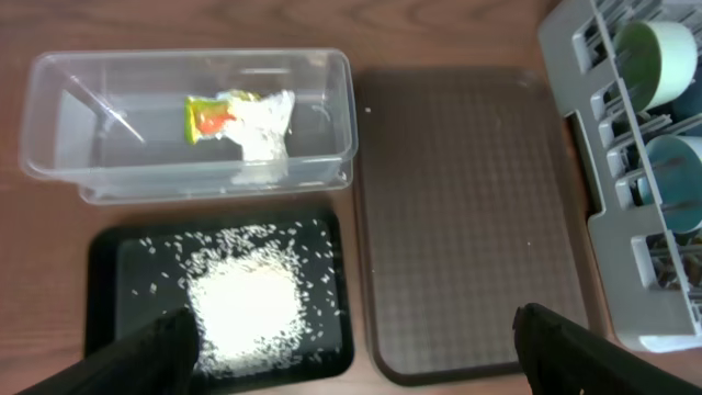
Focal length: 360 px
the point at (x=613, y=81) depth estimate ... 43cm
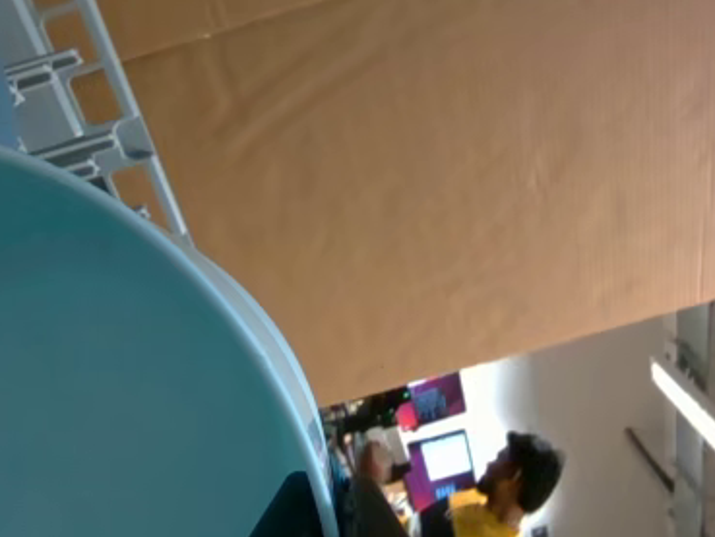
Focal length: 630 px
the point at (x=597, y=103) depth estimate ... 60cm
